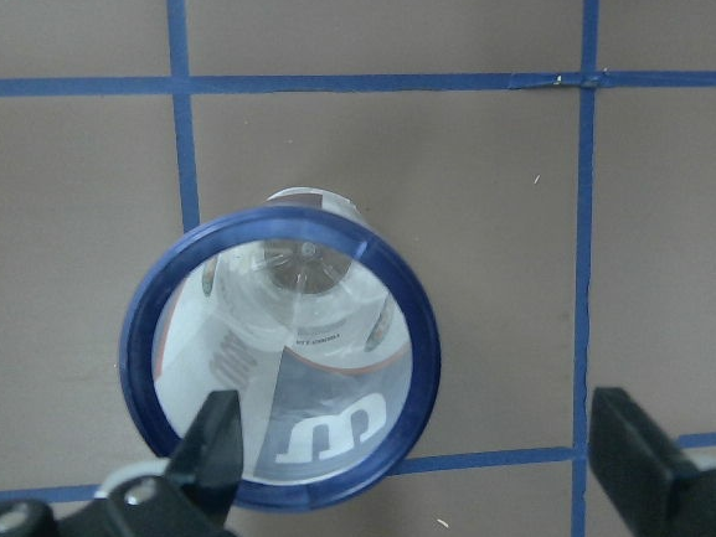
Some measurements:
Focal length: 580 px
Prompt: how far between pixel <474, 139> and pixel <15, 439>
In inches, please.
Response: 12.8 in

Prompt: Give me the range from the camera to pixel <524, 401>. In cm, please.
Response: 37.2 cm

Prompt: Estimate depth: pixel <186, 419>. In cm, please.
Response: 19.6 cm

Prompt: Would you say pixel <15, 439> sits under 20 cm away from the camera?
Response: no

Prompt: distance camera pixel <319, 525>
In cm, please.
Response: 37.1 cm

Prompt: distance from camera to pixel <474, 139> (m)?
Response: 0.348 m

